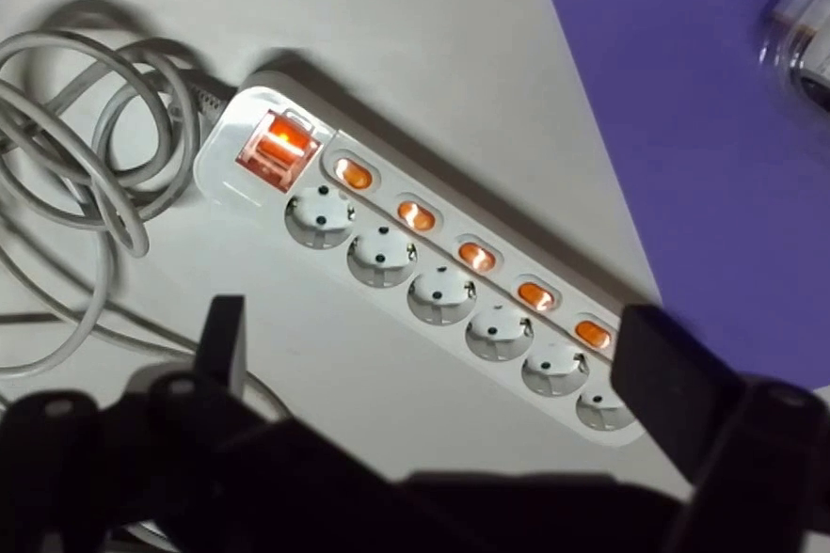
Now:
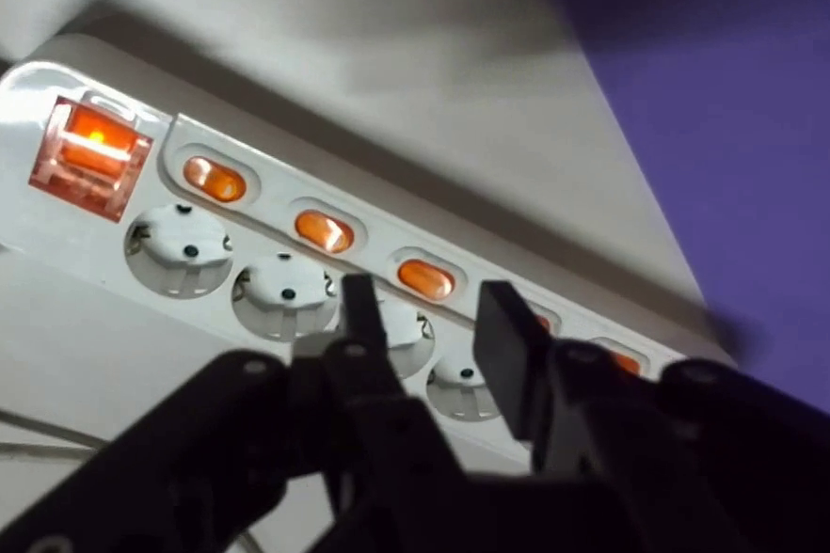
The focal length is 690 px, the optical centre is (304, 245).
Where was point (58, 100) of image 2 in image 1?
[268, 111]
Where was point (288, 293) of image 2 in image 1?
[380, 258]
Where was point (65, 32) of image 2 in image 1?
[266, 68]
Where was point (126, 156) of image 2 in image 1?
[300, 152]
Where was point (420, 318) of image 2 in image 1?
[468, 284]
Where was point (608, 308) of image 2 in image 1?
[594, 294]
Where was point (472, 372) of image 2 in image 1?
[496, 331]
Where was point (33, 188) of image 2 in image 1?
[237, 164]
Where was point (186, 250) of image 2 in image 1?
[318, 219]
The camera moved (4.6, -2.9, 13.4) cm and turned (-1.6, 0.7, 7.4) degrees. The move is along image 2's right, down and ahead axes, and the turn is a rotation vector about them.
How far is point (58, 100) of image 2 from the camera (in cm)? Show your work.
In image 1: (268, 111)
Lens distortion: small
With the camera's turn undone = (268, 111) rotated by (1.6, -0.7, -7.4) degrees = (241, 97)
Shift in x = 241 − 58 = 183 px
Pixels from centre = 241 − 304 = -63 px
Depth = (focal length × move right − pixels from centre × move ahead) ÷ shift = (690 × 4.6 − (-63) × 13.4) ÷ 183 = (3174 − (-844.2)) ÷ 183 = 4018.2 ÷ 183 = 22.0 cm
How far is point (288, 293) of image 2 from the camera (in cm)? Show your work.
In image 1: (380, 258)
Lens distortion: small
With the camera's turn undone = (380, 258) rotated by (1.6, -0.7, -7.4) degrees = (371, 229)
Shift in x = 371 − 288 = 83 px
Pixels from centre = 371 − 304 = 67 px
Depth = (focal length × move right − pixels from centre × move ahead) ÷ shift = (690 × 4.6 − 67 × 13.4) ÷ 83 = (3174 − 897.8) ÷ 83 = 2276.2 ÷ 83 = 27.4 cm
